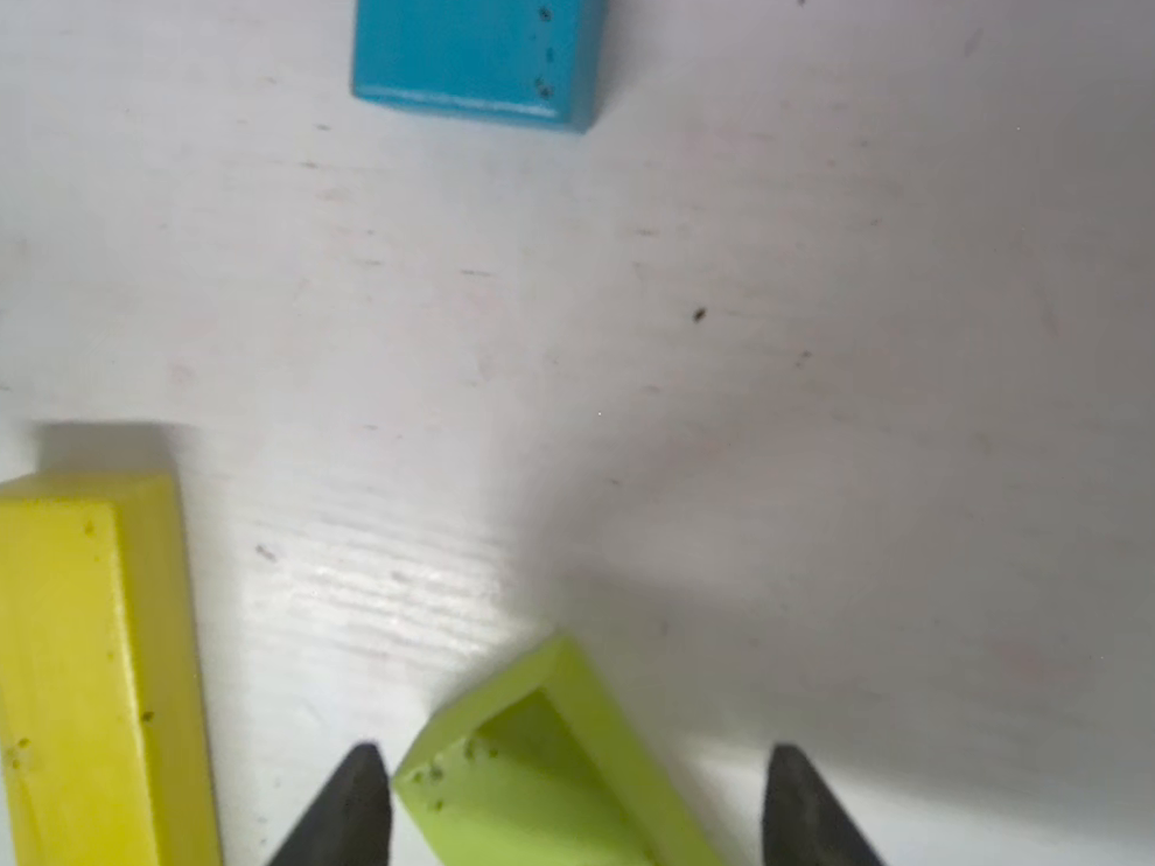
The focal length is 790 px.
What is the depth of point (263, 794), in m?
0.138
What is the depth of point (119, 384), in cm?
12.9
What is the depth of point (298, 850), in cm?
7.7
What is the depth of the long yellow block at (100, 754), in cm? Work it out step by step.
Actual size ~ 3.3 cm
Endpoints: (3, 769), (205, 739)
Size in the image = sqrt((205 - 3)**2 + (769 - 739)**2) = 204 px
Distance = focal length * actual size / size in the image = 790 * 3.3 / 204 = 12.8 cm
